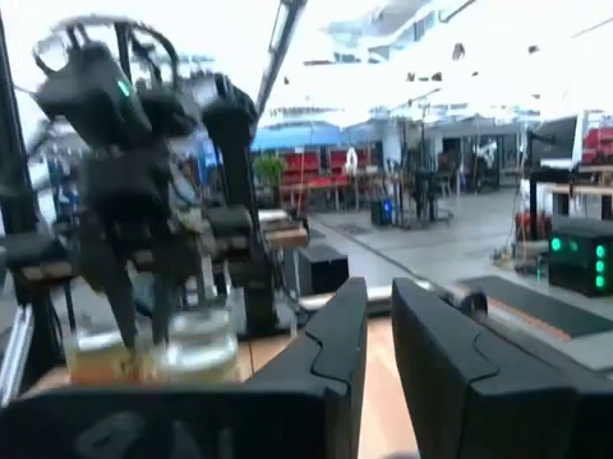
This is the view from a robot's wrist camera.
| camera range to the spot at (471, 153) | 4.9 m. |
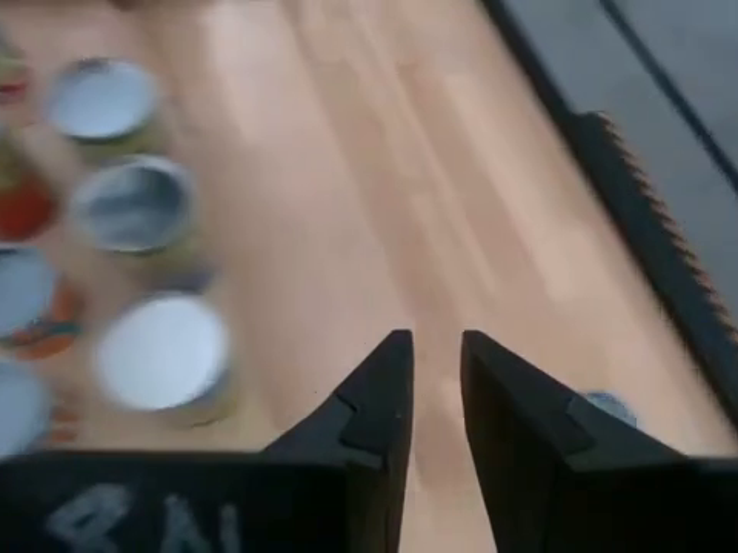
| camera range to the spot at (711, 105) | 1.8 m. |
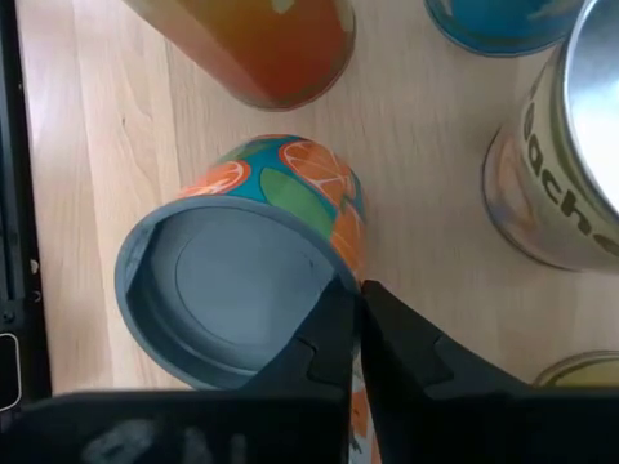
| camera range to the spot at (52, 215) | 0.3 m. |
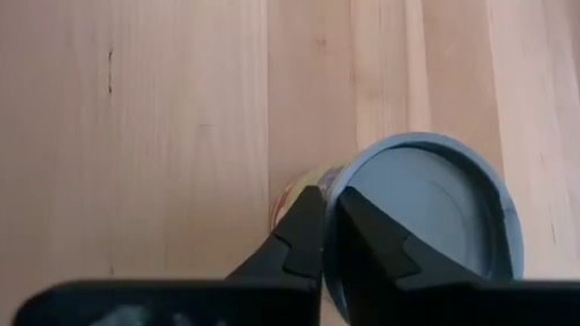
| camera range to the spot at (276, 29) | 0.2 m. |
